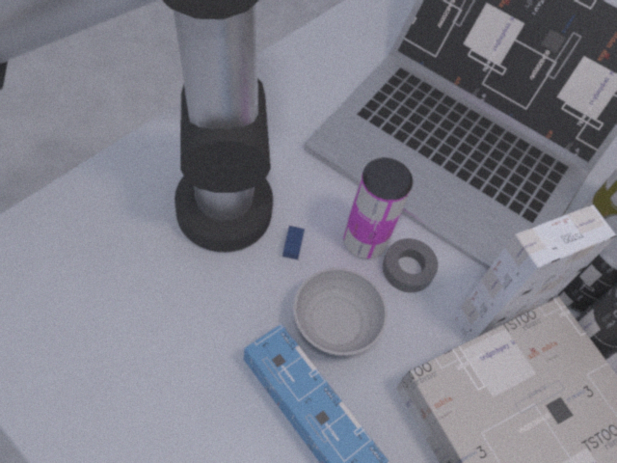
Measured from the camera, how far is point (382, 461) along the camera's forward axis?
632 mm

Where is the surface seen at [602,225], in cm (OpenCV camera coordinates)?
(27.0, -0.6, 61.3)

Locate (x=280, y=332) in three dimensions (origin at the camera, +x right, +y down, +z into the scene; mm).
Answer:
(-29, 104, 687)

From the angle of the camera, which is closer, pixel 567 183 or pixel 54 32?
pixel 54 32

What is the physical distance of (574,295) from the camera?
0.76 m

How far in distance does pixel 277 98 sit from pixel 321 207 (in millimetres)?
178

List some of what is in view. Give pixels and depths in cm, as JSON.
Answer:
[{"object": "bowl", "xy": [340, 312], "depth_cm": 74.1}, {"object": "can", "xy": [377, 206], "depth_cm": 68.5}]

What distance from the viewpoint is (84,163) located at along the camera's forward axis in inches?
31.78

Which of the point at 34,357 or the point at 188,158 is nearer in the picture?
the point at 188,158

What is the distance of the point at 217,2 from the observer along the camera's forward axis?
469 millimetres

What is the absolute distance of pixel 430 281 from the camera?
2.484ft

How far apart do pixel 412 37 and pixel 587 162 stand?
0.946 ft

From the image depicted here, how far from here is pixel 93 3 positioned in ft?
1.75

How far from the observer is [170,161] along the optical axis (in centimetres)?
82.3

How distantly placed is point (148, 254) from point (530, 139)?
1.697 feet

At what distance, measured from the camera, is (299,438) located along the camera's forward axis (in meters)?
0.67

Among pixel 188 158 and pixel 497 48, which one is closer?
pixel 188 158

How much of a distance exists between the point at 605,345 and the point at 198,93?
1.593 ft
